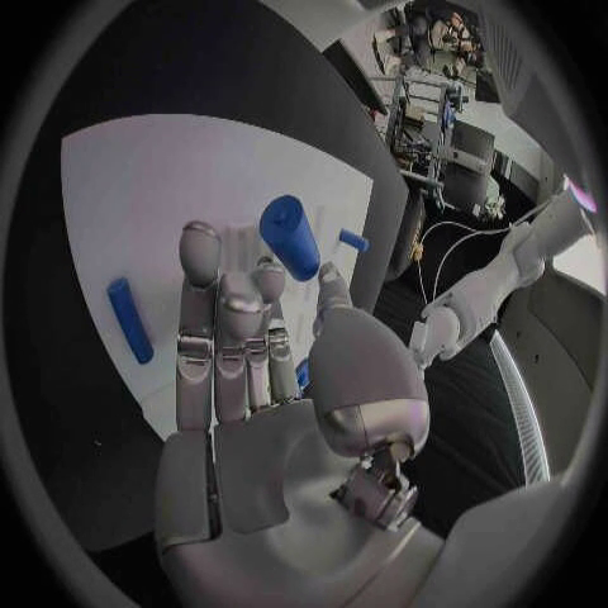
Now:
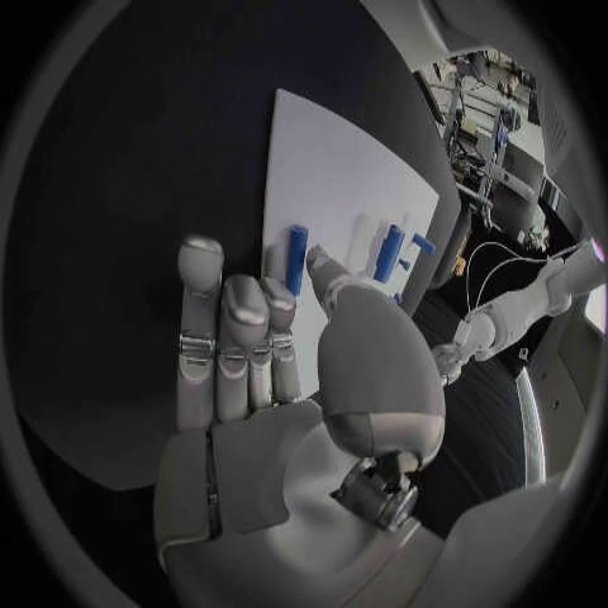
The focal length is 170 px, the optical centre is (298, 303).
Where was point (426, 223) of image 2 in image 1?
[361, 217]
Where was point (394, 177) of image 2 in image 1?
[284, 166]
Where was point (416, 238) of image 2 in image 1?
[344, 237]
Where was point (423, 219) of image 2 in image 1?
[355, 212]
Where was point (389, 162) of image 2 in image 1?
[269, 147]
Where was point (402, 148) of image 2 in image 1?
[293, 125]
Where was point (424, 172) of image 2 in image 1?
[344, 154]
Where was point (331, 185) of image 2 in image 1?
[162, 211]
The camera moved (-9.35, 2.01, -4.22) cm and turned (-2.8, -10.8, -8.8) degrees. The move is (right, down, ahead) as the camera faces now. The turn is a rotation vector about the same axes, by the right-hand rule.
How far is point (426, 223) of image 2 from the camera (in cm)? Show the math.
In image 1: (361, 217)
Lens distortion: too large to triangulate
Depth ≈ 29.8 cm
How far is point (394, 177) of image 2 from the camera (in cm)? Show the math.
In image 1: (284, 166)
Lens distortion: too large to triangulate
Depth ≈ 17.6 cm
